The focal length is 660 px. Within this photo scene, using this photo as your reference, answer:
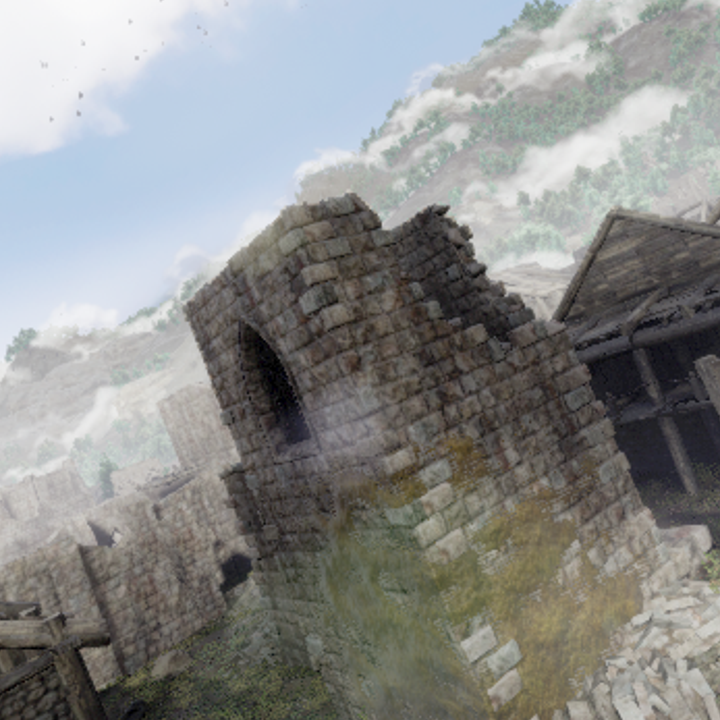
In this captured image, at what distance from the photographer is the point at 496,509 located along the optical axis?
13.1 meters

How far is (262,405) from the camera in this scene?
1518 centimetres

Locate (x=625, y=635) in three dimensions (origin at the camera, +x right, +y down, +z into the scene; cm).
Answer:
(517, 546, 1417)

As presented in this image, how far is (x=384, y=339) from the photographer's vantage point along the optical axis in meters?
12.7

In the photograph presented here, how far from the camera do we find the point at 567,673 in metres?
13.1

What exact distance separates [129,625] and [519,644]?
21.5 m

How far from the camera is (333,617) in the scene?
1536 centimetres

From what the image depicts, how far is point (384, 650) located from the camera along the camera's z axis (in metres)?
14.0

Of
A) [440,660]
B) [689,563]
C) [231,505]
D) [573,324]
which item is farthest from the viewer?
[573,324]

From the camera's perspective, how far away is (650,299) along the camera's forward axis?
22448mm

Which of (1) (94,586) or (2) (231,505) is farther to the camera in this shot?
(1) (94,586)

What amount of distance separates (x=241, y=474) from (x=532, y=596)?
9.91m

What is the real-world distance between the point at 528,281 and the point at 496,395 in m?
41.0

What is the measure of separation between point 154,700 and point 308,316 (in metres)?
18.3

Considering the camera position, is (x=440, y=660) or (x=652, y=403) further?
(x=652, y=403)

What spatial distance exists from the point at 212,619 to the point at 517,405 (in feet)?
72.8

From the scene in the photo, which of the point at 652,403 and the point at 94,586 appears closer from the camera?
the point at 652,403

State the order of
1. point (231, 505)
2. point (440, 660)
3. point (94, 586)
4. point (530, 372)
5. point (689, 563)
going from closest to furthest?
point (440, 660), point (530, 372), point (689, 563), point (231, 505), point (94, 586)

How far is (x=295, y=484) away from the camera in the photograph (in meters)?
14.9

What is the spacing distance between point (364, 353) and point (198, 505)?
2758 centimetres

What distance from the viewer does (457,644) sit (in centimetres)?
1204

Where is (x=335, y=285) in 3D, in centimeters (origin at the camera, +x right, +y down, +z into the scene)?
(-53, -140, 1234)

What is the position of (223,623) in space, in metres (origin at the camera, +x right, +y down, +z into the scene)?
(-6.31, 11.79, 30.01)
